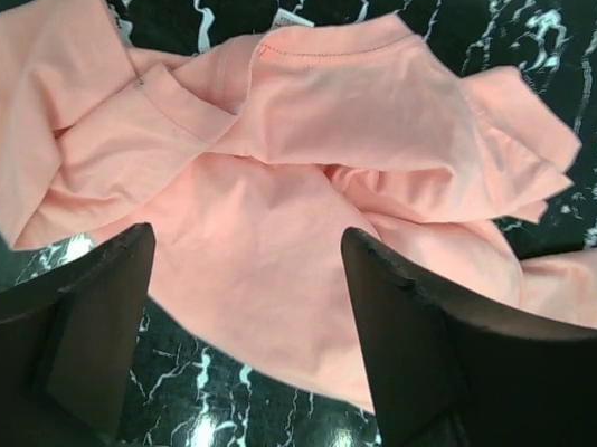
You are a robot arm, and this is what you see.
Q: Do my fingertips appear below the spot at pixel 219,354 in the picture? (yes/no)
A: No.
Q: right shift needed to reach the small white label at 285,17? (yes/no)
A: Yes.
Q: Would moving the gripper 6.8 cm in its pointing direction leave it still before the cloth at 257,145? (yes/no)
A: Yes.
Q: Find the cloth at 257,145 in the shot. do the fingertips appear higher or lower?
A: The fingertips are lower in the shot.
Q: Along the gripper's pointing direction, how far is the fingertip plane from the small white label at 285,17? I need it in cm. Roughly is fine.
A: Estimated 18 cm.
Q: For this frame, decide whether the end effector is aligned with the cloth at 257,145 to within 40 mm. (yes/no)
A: No.
